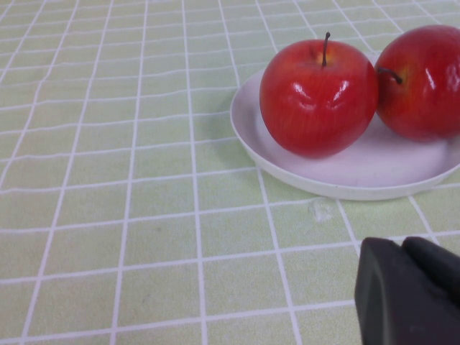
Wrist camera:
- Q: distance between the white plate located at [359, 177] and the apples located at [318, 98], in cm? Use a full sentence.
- The Euclidean distance from the white plate located at [359, 177] to the apples located at [318, 98] measures 6.8 centimeters.
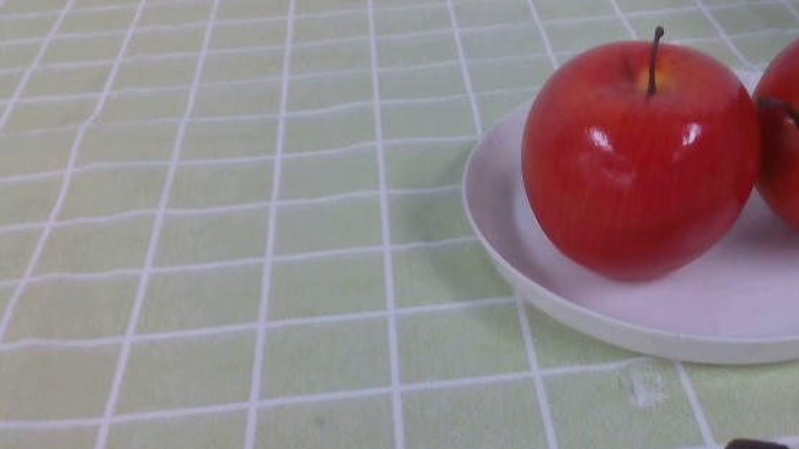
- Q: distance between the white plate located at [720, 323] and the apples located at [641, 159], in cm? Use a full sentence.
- The Euclidean distance from the white plate located at [720, 323] to the apples located at [641, 159] measures 6.7 centimeters.
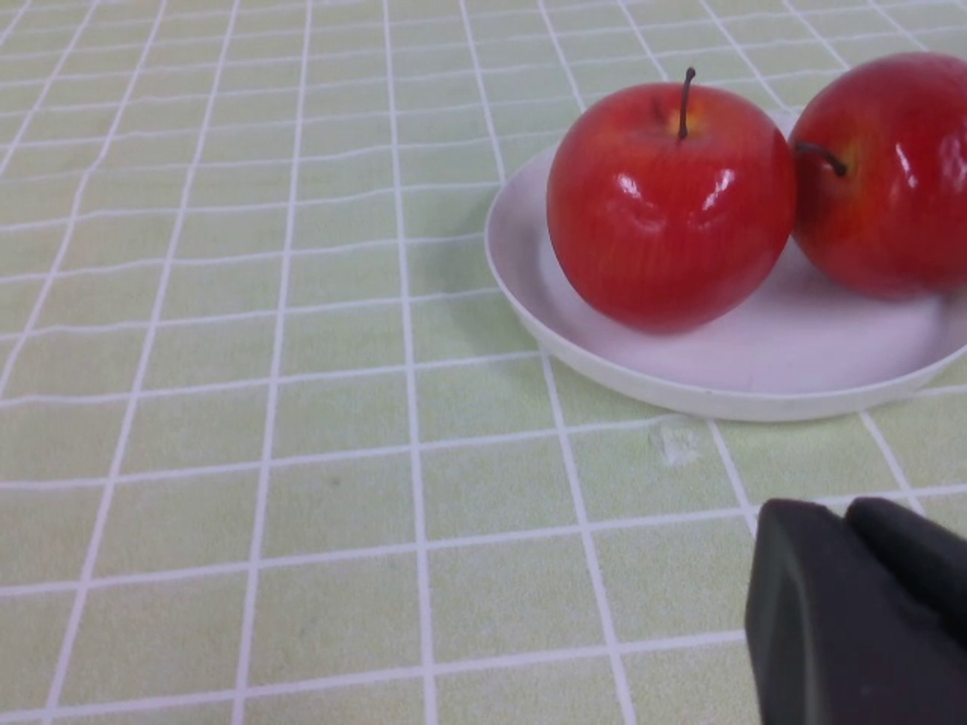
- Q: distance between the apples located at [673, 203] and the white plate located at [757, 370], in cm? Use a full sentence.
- The Euclidean distance from the apples located at [673, 203] to the white plate located at [757, 370] measures 6.8 centimeters.
